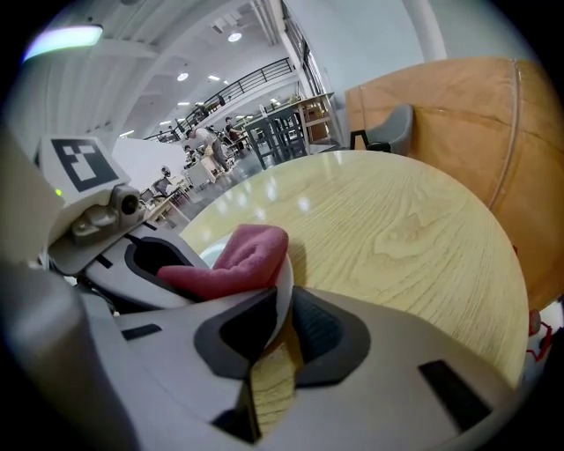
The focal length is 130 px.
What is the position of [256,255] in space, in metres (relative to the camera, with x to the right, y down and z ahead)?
(-0.023, 0.031, 0.113)

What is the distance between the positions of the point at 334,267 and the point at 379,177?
17.3 centimetres

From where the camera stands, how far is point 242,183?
41.0 centimetres

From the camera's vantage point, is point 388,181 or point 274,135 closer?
point 388,181

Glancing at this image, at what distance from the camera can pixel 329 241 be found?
5.49 inches

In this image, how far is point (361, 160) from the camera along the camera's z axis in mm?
240

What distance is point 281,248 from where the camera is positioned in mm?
123

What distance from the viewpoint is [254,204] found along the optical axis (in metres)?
0.268

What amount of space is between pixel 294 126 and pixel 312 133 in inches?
37.93

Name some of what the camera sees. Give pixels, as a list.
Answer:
- cloth (239, 258)

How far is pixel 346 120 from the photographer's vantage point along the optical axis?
131.5 cm

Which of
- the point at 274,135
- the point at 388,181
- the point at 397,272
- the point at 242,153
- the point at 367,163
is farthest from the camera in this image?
the point at 242,153

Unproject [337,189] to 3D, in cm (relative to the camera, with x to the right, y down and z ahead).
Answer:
(8.7, -4.9, 20.1)

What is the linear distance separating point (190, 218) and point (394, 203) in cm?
306.8

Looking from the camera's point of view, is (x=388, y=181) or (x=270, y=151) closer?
(x=388, y=181)

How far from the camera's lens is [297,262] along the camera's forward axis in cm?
13.7

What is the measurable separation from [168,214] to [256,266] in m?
4.442

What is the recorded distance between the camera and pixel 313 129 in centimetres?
248.4
